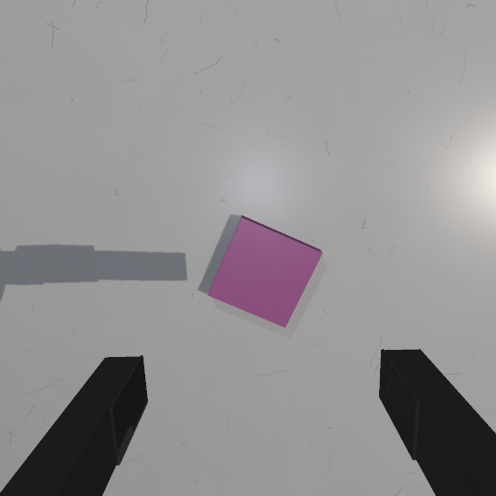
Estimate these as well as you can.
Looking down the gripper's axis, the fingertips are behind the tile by 11.1 cm.
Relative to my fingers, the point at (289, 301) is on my right.
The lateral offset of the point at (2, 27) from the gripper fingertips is 14.5 cm left.
